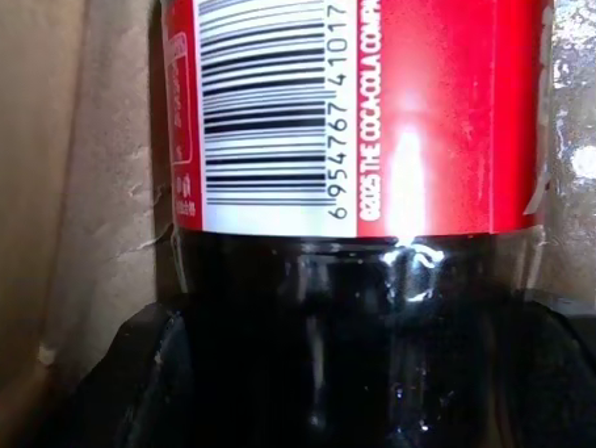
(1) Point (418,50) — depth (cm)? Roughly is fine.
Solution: approx. 7 cm
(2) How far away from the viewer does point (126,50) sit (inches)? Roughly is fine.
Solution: approx. 4 in
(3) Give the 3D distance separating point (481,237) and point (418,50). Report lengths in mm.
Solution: approx. 26 mm
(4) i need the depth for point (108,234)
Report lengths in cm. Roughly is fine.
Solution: approx. 10 cm
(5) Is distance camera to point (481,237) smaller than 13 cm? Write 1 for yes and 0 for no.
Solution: 1
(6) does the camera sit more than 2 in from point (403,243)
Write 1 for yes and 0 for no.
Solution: 1
